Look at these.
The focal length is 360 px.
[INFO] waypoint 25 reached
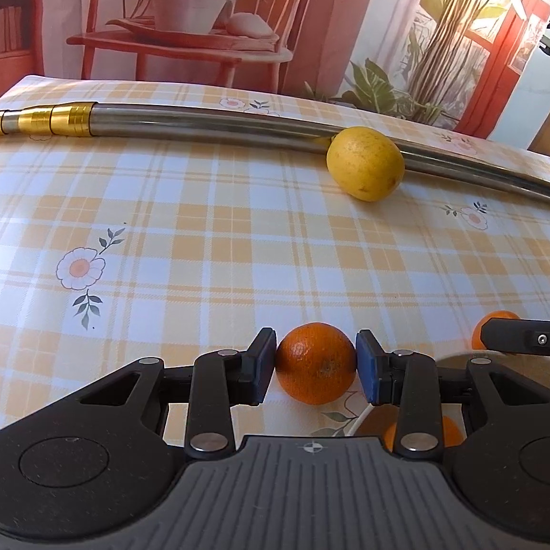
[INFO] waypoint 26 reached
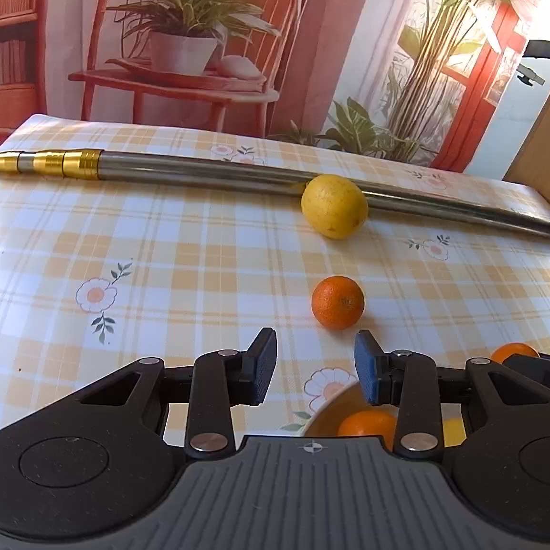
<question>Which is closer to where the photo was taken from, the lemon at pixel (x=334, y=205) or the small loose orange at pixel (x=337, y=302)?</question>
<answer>The small loose orange, by the look of it.</answer>
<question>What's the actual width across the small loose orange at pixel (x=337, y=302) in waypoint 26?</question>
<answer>Roughly 0.038 meters.</answer>
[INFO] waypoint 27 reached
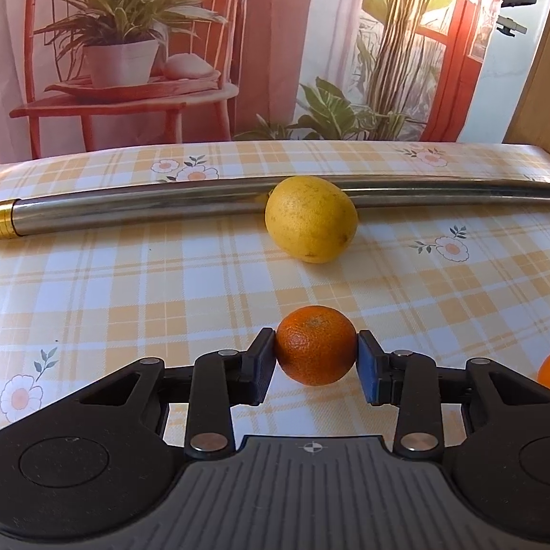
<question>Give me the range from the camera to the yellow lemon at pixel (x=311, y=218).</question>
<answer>About 0.213 meters from the camera.</answer>
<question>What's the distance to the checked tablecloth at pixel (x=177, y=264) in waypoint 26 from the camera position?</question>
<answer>Depth: 0.260 meters.</answer>
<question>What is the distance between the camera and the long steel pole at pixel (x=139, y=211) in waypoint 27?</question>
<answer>Roughly 0.236 meters.</answer>
